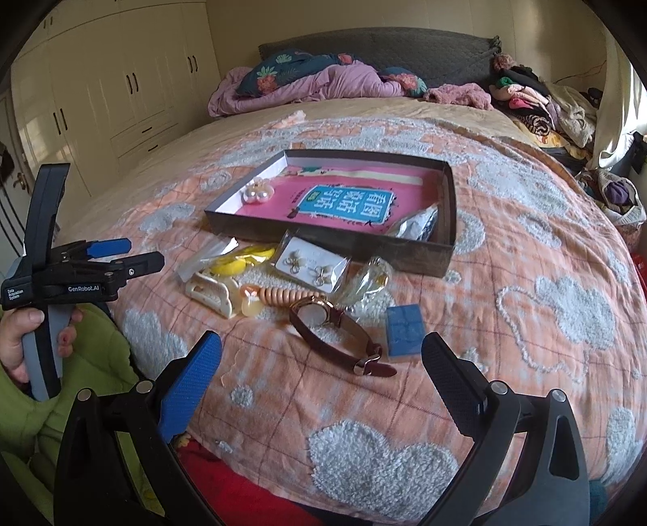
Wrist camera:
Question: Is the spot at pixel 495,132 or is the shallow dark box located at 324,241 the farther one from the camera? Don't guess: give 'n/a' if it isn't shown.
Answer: spot at pixel 495,132

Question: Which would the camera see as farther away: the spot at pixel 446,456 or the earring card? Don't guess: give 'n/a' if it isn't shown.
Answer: earring card

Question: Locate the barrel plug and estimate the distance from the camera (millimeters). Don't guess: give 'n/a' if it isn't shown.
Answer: n/a

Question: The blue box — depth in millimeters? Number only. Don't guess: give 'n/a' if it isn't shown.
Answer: 176

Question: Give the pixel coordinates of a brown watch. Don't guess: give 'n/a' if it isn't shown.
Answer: 328,328

